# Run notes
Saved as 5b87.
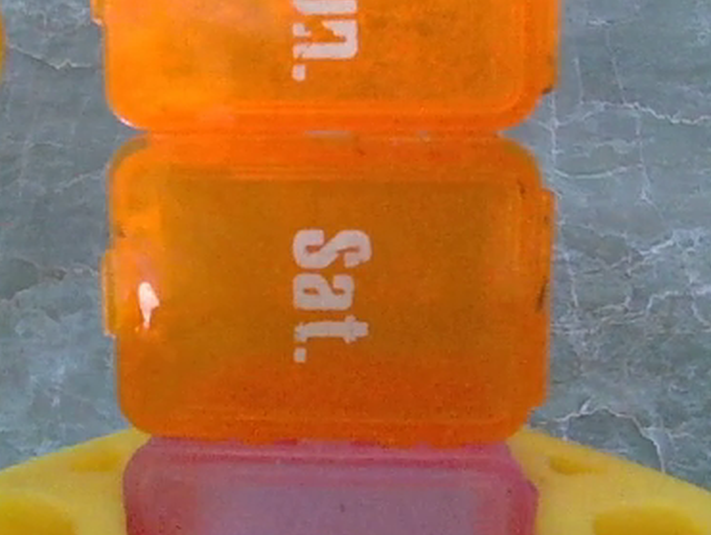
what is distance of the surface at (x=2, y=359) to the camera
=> 10.9 inches
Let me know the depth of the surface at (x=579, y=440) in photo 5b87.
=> 7.6 inches
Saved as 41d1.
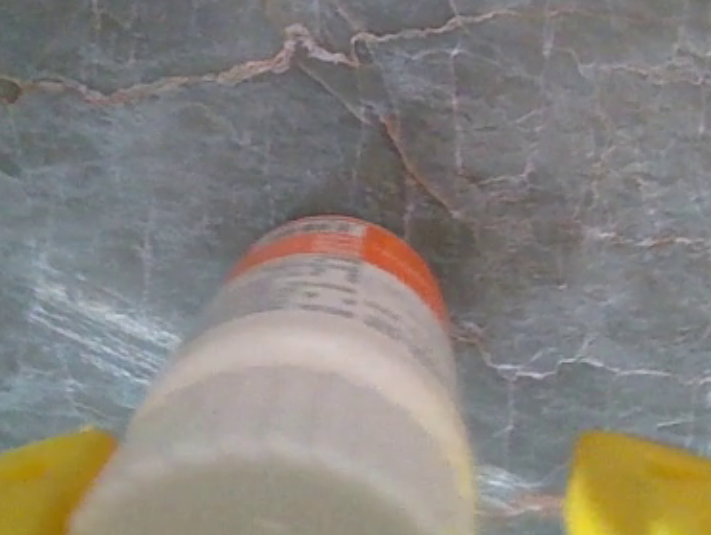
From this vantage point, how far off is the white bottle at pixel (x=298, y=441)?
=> 2.8 inches
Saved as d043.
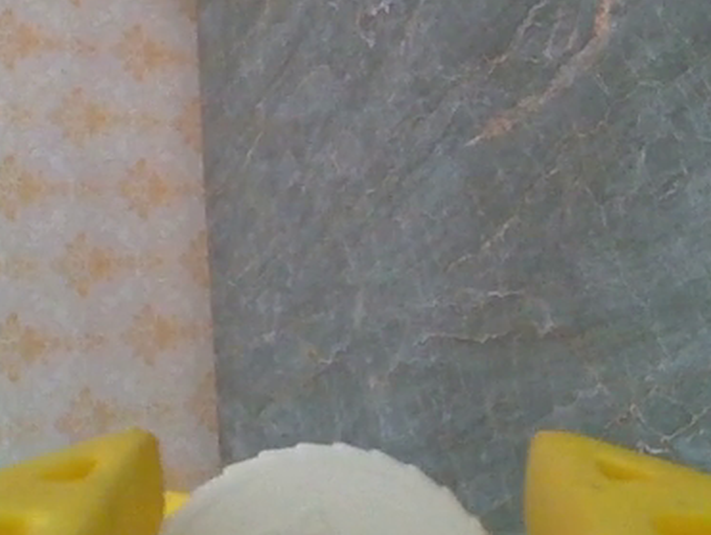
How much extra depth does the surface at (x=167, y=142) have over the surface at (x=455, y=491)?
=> 13.3 inches
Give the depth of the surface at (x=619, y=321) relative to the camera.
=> 12.7 inches
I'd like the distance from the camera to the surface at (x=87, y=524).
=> 2.8 inches
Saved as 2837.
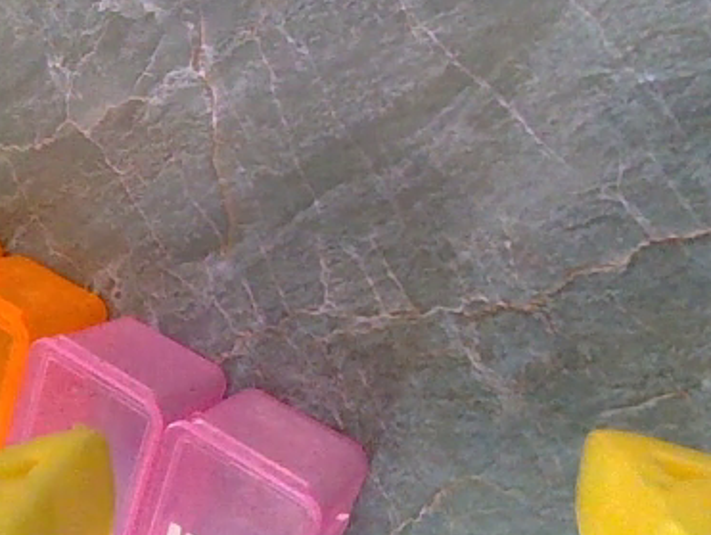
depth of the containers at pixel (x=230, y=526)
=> 4.5 inches
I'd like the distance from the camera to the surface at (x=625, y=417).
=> 4.4 inches
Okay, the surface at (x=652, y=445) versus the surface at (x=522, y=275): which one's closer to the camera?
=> the surface at (x=652, y=445)
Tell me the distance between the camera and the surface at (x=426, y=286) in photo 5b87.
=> 2.6 inches
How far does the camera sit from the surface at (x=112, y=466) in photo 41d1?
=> 2.8 inches
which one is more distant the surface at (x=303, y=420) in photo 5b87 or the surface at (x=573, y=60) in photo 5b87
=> the surface at (x=573, y=60) in photo 5b87
